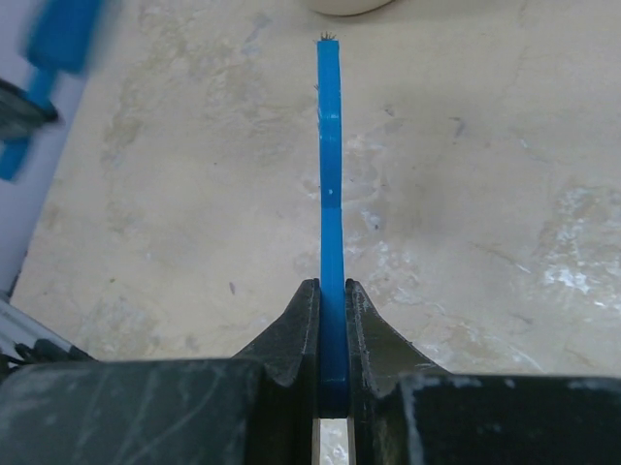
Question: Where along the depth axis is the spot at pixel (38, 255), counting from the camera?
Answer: About 66.8 centimetres.

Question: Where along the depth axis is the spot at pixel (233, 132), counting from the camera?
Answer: About 49.9 centimetres.

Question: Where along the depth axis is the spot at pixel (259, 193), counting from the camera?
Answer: About 45.4 centimetres.

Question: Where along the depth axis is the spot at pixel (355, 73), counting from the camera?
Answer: About 42.3 centimetres.

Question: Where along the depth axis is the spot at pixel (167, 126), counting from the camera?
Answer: About 56.9 centimetres.

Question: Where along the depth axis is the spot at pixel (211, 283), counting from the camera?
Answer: About 46.2 centimetres.

